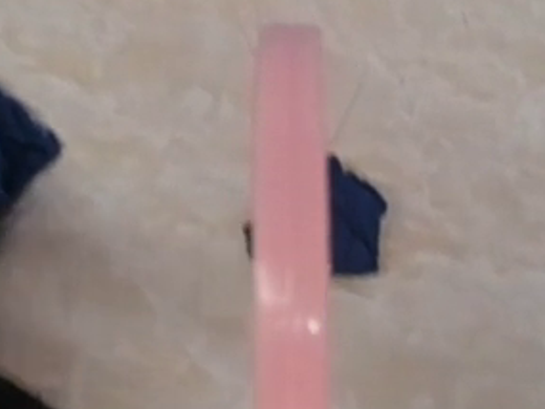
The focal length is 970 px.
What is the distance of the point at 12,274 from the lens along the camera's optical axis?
34.1 centimetres

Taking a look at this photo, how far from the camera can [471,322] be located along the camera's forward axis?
0.36 m

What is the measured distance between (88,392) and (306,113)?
0.701ft

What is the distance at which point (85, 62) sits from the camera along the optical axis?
405 mm

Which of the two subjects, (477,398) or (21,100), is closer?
(477,398)

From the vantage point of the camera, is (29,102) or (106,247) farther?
(29,102)

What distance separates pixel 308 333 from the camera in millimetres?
122

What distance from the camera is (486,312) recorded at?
0.37 meters

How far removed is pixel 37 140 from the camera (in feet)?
1.22

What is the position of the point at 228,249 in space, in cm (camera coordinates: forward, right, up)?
(36.5, -1.6, -1.7)

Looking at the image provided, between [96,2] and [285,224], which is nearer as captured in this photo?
[285,224]

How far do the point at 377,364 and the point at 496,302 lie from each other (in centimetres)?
5.8

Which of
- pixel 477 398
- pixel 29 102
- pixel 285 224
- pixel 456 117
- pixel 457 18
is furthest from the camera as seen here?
pixel 457 18

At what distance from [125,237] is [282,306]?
0.24 meters

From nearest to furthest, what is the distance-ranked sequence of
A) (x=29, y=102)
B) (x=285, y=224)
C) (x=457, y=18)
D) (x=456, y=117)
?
(x=285, y=224)
(x=29, y=102)
(x=456, y=117)
(x=457, y=18)

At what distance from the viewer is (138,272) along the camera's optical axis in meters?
0.35

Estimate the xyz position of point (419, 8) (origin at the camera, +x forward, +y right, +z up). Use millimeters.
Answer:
(465, 72, 95)

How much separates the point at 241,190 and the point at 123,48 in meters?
0.09

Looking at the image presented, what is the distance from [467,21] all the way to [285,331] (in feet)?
1.22

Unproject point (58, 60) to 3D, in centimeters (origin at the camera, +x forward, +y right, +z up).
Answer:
(40.3, -9.1, 6.0)

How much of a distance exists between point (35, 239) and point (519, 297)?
0.19m

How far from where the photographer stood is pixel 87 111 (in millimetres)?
390

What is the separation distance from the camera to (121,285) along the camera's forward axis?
34.7 cm
